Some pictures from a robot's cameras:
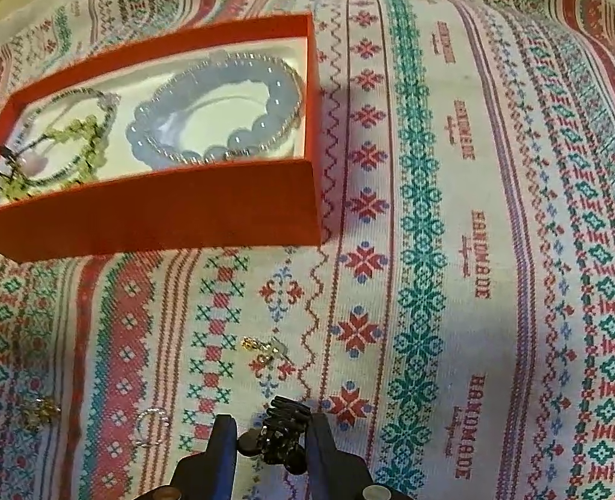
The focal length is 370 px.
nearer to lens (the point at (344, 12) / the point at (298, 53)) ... point at (298, 53)
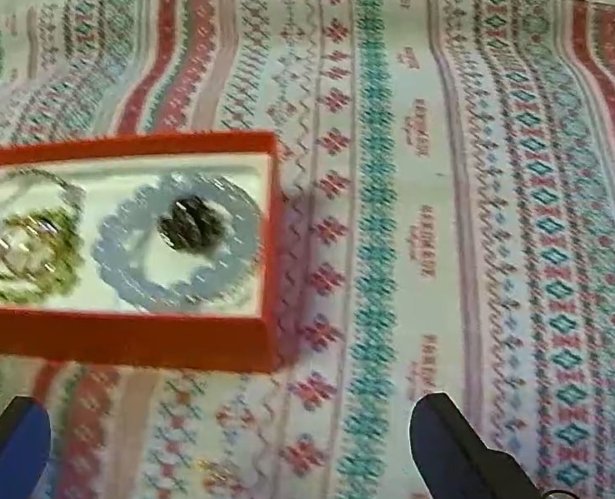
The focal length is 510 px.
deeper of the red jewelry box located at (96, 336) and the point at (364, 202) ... point at (364, 202)
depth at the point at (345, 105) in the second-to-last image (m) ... 0.193
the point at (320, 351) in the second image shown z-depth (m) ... 0.229
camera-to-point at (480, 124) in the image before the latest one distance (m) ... 0.175
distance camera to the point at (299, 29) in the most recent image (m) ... 0.356
